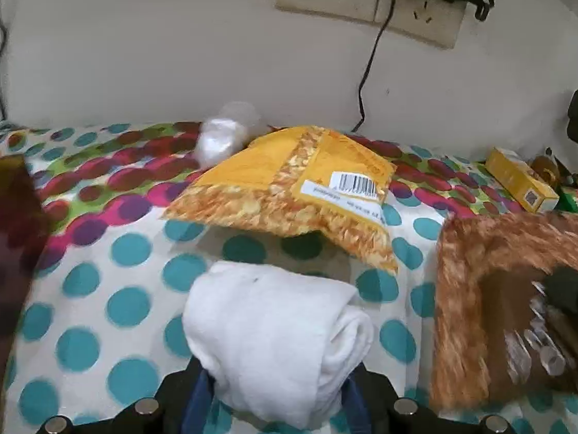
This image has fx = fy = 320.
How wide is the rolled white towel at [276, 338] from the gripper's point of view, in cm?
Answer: approximately 5.8 centimetres
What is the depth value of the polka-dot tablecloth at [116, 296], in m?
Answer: approximately 0.146 metres
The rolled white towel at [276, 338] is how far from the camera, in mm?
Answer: approximately 88 millimetres
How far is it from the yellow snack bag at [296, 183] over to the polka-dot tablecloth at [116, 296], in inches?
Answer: approximately 4.3 inches
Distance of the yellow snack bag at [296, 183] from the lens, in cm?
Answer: approximately 15.3 centimetres
